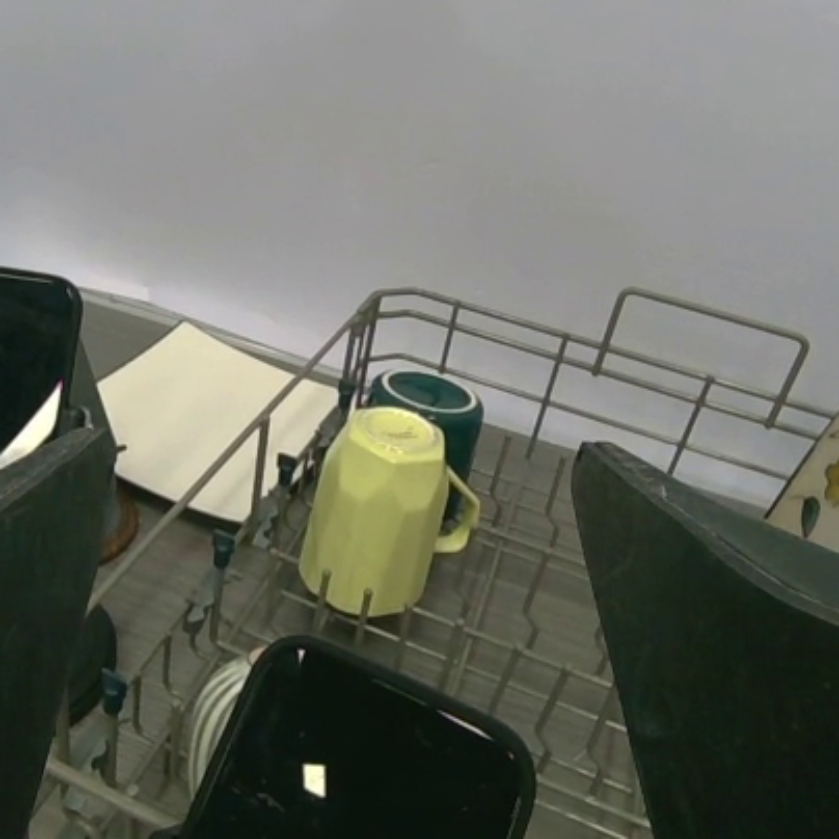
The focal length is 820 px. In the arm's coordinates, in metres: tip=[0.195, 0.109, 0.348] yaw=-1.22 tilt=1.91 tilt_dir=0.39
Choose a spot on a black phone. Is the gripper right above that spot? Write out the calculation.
Black phone: pixel (347, 761)
Where the gripper would land: (295, 765)
Offset right in the picture ≈ 0.013 m
Offset up in the picture ≈ 0.001 m
Picture right, in the arm's axes = (cos(yaw), sin(yaw)) = (cos(-1.22), sin(-1.22)) = (0.344, -0.939)
Picture up, in the arm's axes = (-sin(yaw), cos(yaw)) = (0.939, 0.344)
Move = offset right × picture right + offset up × picture up = 0.013 × (0.344, -0.939) + 0.001 × (0.939, 0.344) = (0.005, -0.012) m
Goal = tip + move = (0.195, 0.109) + (0.005, -0.012) = (0.200, 0.097) m
Distance to move = √(0.005² + (-0.012)²) = 0.013 m
Lined up (within 0.02 m)? 0.013 < 0.02, so yes
